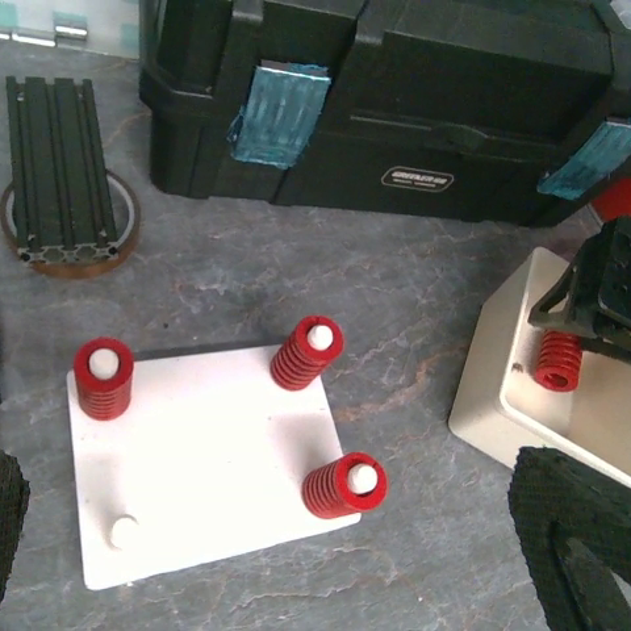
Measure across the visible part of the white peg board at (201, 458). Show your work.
Physical size ≈ 15.8 cm
Edge pixels: (74, 483), (337, 433)
Apparent size = √((337 − 74)² + (483 − 433)²) = 268 px
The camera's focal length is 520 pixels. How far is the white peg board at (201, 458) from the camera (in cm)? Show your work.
Distance from the camera = focal length × physical size ÷ apparent size = 520 × 15.8 ÷ 268 = 30.7 cm
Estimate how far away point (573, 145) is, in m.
0.380
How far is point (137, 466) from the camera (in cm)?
28.9
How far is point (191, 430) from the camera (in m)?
0.307
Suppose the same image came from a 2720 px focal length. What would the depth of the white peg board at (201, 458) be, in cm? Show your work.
Distance from the camera = focal length × physical size ÷ apparent size = 2720 × 15.8 ÷ 268 = 160.4 cm
